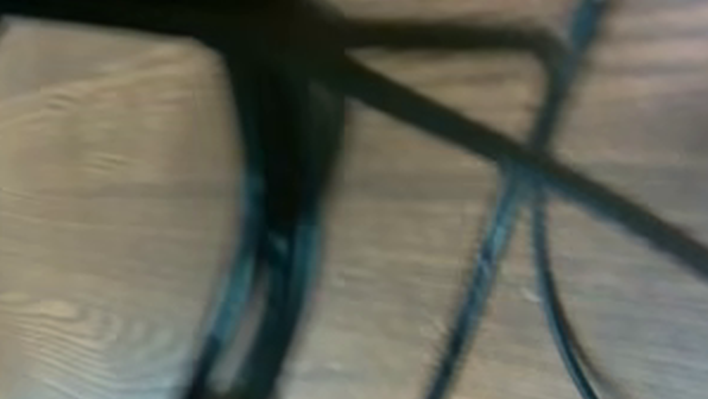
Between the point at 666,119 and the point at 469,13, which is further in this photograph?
the point at 469,13

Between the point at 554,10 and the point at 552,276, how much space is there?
0.285 feet

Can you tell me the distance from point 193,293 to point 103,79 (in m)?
0.145

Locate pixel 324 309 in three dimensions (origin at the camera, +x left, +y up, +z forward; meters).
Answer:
(0.015, -0.051, 0.361)

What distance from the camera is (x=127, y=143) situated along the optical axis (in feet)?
1.502

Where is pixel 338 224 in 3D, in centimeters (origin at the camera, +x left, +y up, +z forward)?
(0.8, -1.1, 34.6)

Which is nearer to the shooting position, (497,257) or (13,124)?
(497,257)

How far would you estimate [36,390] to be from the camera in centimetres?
63.7

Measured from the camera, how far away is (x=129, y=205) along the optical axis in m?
0.468

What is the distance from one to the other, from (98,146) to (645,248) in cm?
34.0

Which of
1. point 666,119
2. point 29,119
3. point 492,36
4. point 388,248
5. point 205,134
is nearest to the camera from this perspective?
point 666,119

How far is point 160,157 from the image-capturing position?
17.14 inches

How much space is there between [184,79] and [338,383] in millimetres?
176

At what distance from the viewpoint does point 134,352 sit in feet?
1.634

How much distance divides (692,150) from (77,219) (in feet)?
1.318

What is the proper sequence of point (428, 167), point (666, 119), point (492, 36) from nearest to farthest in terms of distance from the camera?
point (666, 119) → point (492, 36) → point (428, 167)

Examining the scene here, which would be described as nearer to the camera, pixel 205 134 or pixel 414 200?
pixel 414 200

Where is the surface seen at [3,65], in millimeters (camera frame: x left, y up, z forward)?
(269, 106, 565)

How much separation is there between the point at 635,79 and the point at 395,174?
9.7cm

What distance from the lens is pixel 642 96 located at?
0.253 m

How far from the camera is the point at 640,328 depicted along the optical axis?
264 millimetres

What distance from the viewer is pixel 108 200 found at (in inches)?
19.20

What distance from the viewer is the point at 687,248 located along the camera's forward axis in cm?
25.0
